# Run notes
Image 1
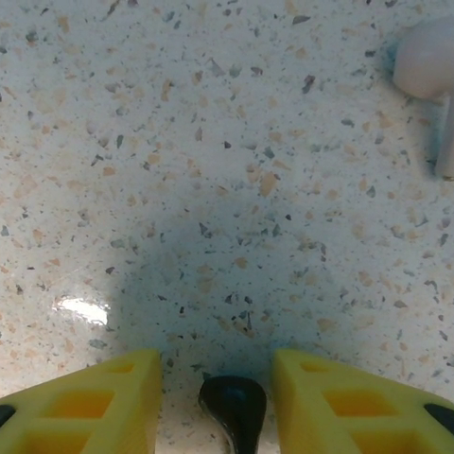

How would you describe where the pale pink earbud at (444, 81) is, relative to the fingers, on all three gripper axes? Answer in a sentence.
The hand-frame displacement from the fingertips to the pale pink earbud at (444, 81) is 4.7 centimetres right, 6.7 centimetres up and 1.3 centimetres forward.
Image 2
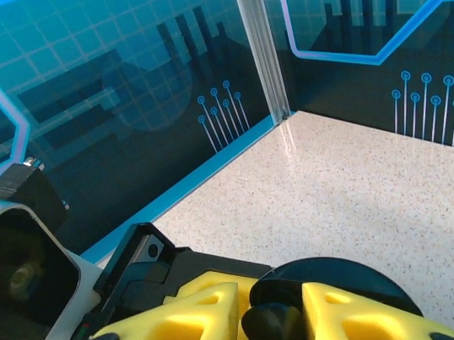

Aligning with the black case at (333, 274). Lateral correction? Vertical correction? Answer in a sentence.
To aim the arm at the black case at (333, 274), jog it 1.7 centimetres right and 0.8 centimetres up.
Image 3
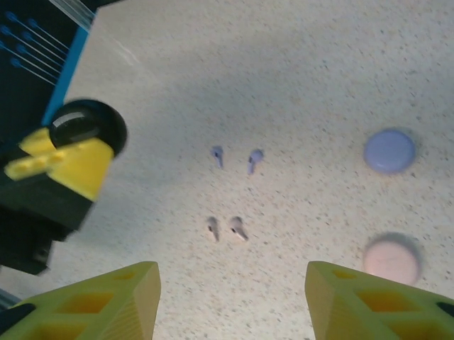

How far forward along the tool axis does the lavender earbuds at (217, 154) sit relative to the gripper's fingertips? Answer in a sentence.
The fingertips would draw level with the lavender earbuds at (217, 154) after a forward move of 31.6 centimetres.
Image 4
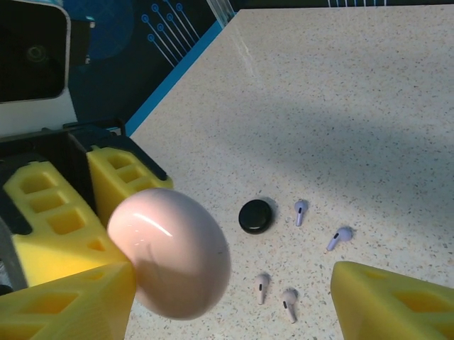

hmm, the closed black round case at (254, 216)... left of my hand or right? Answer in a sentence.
The side of the gripper that the closed black round case at (254, 216) is on is the right.
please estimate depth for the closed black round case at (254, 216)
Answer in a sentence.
From the lens, the closed black round case at (254, 216) is about 37.4 centimetres away.
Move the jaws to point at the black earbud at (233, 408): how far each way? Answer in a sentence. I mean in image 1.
For a straight-on approach to the black earbud at (233, 408), shift the end effector 0.4 centimetres right and 0.3 centimetres down.
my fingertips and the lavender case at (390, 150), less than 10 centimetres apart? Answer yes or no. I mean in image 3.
No.
